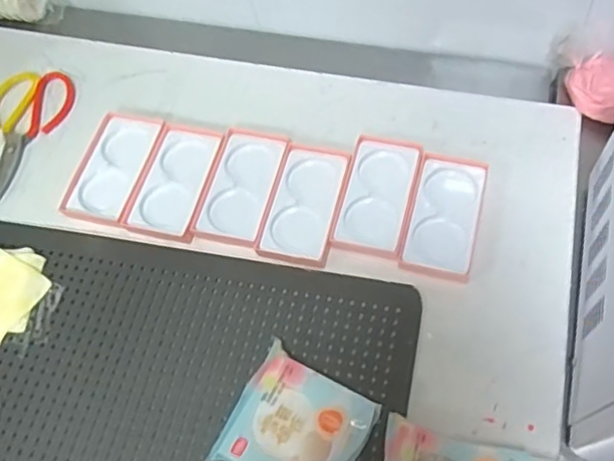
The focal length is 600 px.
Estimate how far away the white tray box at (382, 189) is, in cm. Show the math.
Opposite edges: (392, 141), (362, 253)
Physical size ~ 13.8 cm
Size in the image = sqrt((392 - 362)**2 + (253 - 141)**2) = 116 px
Distance = focal length * physical size / size in the image = 600 * 13.8 / 116 = 71.4 cm
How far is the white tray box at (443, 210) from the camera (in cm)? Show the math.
Opposite edges: (454, 158), (430, 275)
Physical size ~ 14.0 cm
Size in the image = sqrt((454 - 430)**2 + (275 - 158)**2) = 119 px
Distance = focal length * physical size / size in the image = 600 * 14.0 / 119 = 70.6 cm
